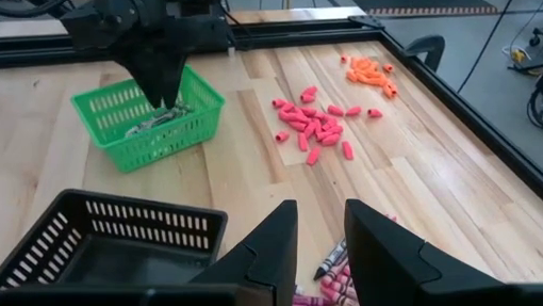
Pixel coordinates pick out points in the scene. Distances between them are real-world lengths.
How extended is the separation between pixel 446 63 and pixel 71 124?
2.444 meters

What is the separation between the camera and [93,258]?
33.2 cm

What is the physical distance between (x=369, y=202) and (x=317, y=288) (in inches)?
4.94

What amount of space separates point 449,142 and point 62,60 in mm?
619

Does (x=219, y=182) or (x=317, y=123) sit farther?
(x=317, y=123)

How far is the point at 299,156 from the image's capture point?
44.4 cm

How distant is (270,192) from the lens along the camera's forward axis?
1.309 feet

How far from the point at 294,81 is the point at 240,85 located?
91 millimetres

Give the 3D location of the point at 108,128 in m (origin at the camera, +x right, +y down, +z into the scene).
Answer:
(-0.212, -0.032, 0.463)

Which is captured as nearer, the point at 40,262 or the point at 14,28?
the point at 40,262

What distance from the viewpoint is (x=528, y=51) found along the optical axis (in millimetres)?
2524

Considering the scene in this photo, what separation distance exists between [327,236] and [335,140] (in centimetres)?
14.8

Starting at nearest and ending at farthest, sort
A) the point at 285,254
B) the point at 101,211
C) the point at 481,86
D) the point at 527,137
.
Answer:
the point at 285,254, the point at 101,211, the point at 527,137, the point at 481,86

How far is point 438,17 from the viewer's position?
115.88 inches

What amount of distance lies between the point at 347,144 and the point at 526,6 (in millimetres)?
3994

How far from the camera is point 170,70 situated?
0.395 meters

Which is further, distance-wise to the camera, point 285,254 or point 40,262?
point 40,262

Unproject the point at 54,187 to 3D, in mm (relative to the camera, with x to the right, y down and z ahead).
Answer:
(-239, 38, 394)

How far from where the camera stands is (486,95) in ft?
6.864

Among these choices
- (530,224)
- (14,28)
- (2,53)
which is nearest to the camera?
(530,224)

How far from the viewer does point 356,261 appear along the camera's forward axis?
95mm

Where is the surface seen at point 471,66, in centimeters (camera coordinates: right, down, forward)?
(139.8, -60.3, 231.6)

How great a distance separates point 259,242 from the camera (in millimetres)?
75
